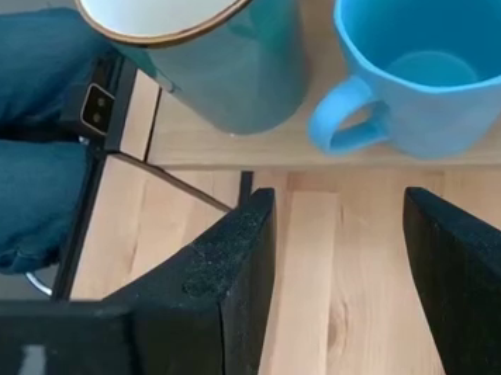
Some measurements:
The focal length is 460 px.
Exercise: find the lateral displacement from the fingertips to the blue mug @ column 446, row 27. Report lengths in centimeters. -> The off-center distance of the blue mug @ column 446, row 27 from the gripper centerline is 7.3 centimeters right.
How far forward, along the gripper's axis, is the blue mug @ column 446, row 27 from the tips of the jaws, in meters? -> Measured along the approach axis, the fingertips are short of the blue mug @ column 446, row 27 by 0.174 meters.
